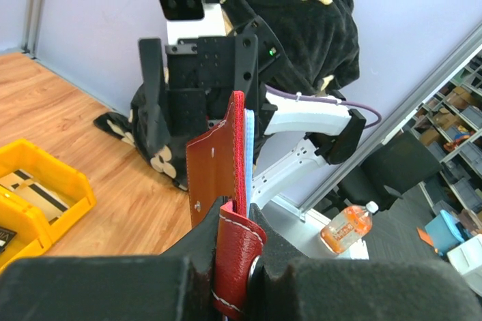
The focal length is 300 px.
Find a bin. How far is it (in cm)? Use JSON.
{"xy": [442, 231], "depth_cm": 367.9}
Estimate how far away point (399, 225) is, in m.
3.567
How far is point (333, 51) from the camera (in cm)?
63.5
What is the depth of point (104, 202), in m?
0.643
